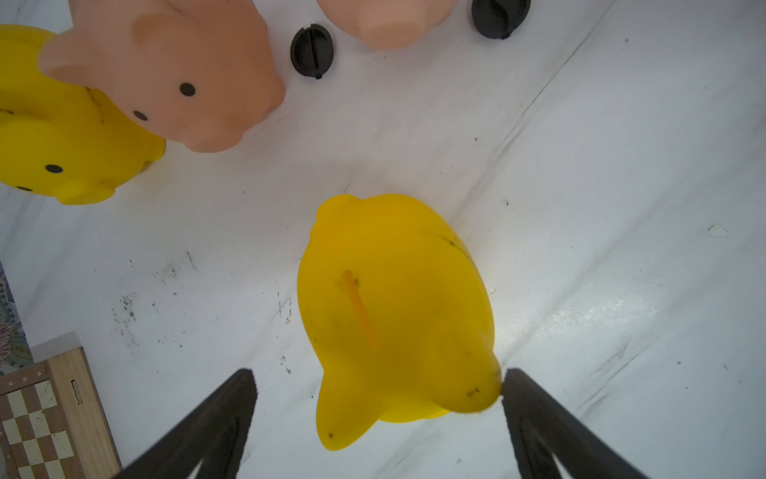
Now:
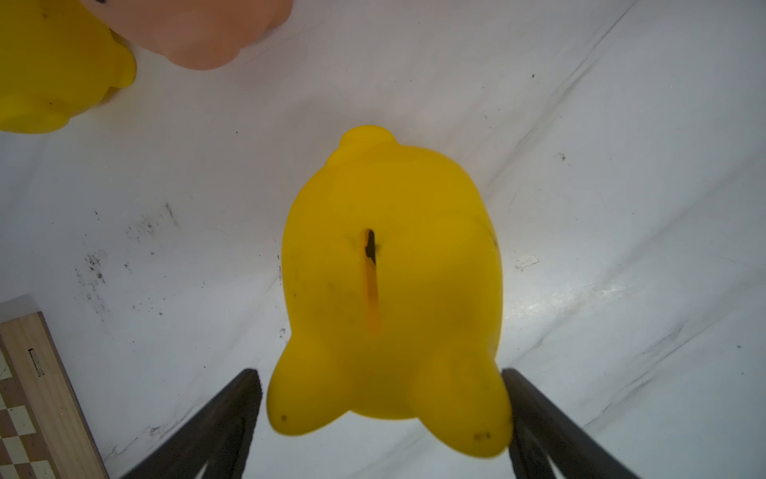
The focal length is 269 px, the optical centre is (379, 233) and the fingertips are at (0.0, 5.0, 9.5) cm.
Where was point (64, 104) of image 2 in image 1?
[112, 181]
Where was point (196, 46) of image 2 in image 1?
[209, 141]
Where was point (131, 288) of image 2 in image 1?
[157, 324]
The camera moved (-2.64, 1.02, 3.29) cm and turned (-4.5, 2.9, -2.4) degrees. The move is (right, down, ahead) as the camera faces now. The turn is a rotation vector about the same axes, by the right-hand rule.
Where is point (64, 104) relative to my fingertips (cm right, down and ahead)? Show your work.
Match in image 1: (112, 181)
Lens distortion: small, but non-square pixels can throw off triangulation
Depth by eye ≈ 17.1 cm
Right of the camera ≈ -20.2 cm
Down from the camera ≈ -7.7 cm
Offset = (right, down, depth) − fingertips = (-20.2, -7.7, 17.1) − (0.0, 5.0, 9.5) = (-20.2, -12.7, 7.6) cm
Would the fingertips close on that exact spot? no
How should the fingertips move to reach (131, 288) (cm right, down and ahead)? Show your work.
Match in image 1: (157, 324)
Lens distortion: small
With the camera's turn undone = (157, 324) rotated by (4.5, -2.9, 2.4) degrees = (135, 295)
Parallax in y = 295 − 288 = 7 px, too small to triangulate
Depth by eye ≈ 23.2 cm
Right of the camera ≈ -21.5 cm
Down from the camera ≈ 4.5 cm
Offset = (right, down, depth) − fingertips = (-21.5, 4.5, 23.2) − (0.0, 5.0, 9.5) = (-21.5, -0.5, 13.7) cm
Would the fingertips close on that exact spot? no
